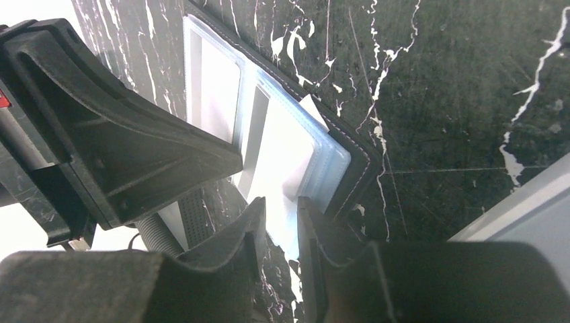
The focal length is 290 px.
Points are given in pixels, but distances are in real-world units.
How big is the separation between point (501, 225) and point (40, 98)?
0.539 feet

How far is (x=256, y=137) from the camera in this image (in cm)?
16.8

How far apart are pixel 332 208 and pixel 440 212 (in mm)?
51

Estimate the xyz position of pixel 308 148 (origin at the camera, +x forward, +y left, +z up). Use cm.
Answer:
(13.6, -1.1, 0.8)

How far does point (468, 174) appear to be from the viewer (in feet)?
0.301

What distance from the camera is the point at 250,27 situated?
0.151 m

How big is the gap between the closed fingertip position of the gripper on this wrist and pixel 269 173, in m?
0.026

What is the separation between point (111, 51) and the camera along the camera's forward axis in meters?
0.400

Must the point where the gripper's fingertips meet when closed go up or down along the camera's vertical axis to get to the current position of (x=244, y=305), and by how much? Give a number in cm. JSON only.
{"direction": "down", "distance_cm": 2.1}

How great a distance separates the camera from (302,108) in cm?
13.2

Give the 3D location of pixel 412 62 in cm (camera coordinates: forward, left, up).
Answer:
(9.3, -4.1, 3.3)

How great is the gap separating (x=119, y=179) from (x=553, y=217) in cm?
17.5

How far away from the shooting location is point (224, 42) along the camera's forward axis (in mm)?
164

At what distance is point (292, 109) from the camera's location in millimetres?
137

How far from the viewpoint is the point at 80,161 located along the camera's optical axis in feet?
0.443

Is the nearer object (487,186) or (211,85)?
(487,186)

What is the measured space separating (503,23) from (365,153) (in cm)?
6.0

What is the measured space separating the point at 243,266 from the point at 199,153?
10.7cm

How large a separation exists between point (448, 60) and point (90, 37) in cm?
57.3

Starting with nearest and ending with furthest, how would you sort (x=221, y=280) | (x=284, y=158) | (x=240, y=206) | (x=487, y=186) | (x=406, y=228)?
(x=221, y=280), (x=487, y=186), (x=406, y=228), (x=284, y=158), (x=240, y=206)

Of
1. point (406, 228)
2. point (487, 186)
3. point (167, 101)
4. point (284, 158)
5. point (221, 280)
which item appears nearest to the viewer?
point (221, 280)

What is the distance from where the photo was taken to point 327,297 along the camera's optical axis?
0.207ft

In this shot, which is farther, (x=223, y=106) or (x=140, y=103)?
(x=223, y=106)

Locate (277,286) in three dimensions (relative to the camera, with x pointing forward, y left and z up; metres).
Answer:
(0.238, 0.007, -0.100)

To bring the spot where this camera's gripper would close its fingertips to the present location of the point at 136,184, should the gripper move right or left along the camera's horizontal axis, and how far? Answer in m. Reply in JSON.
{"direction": "left", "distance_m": 0.084}

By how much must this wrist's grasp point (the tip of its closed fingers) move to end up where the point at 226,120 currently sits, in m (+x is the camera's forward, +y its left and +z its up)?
(0.041, 0.036, 0.047)

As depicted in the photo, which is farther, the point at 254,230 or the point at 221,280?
the point at 254,230
